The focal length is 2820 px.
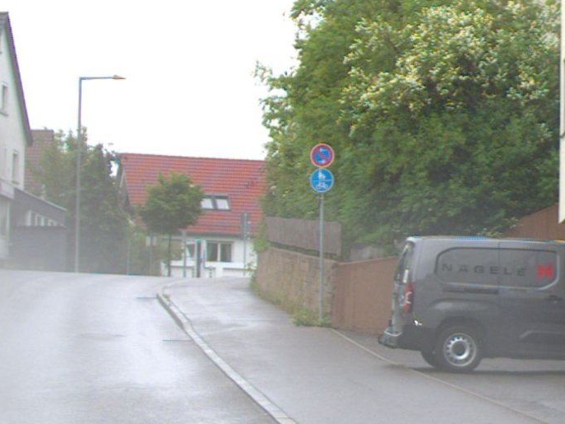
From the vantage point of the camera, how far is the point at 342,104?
52.6 meters

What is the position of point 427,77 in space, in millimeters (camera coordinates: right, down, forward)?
(2606, -2406, 50855)

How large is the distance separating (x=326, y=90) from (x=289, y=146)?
11037 mm

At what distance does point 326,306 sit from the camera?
55.6 metres

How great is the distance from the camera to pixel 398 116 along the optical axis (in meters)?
51.5

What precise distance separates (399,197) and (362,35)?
353 centimetres

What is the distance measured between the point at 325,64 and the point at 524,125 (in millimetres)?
6881

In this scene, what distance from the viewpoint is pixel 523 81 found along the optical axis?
5067cm

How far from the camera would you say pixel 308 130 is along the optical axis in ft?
189

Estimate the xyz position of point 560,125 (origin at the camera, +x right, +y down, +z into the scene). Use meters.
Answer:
(5.00, -1.55, 50.71)

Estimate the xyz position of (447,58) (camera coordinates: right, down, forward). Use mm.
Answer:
(2980, -2736, 50864)

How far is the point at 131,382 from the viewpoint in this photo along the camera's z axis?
34190 mm

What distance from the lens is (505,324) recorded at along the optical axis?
37650mm

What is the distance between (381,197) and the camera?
5320cm

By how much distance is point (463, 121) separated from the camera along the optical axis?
164 feet
